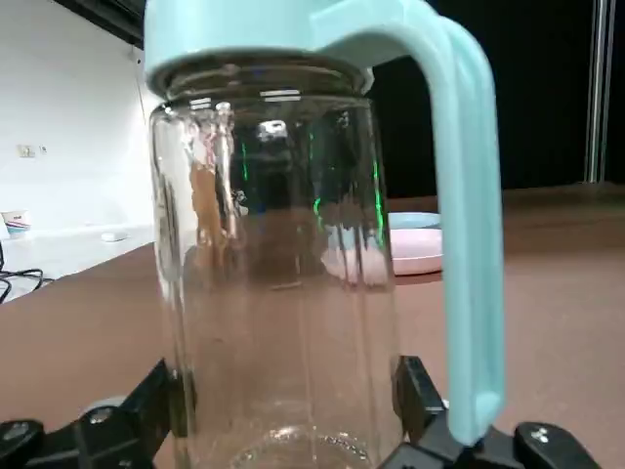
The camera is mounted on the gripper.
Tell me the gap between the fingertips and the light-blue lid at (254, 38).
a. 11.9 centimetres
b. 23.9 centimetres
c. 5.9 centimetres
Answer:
a
